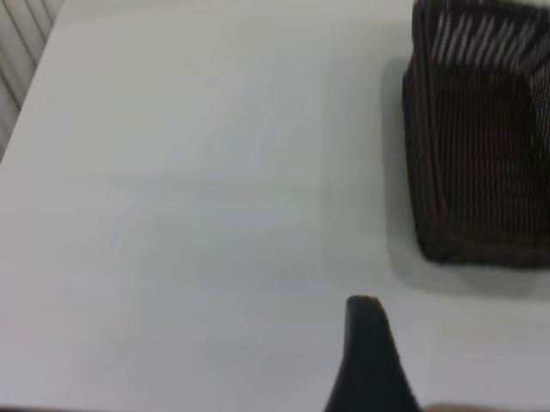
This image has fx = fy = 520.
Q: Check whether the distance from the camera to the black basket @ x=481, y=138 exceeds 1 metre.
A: no
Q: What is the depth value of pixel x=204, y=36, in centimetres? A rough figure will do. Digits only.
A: 66
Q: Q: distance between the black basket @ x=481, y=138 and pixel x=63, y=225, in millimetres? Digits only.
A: 454
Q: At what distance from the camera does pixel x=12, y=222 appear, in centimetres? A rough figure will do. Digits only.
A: 52
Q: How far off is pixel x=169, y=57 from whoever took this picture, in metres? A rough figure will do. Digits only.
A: 0.64
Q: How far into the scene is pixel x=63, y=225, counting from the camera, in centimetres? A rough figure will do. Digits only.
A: 52
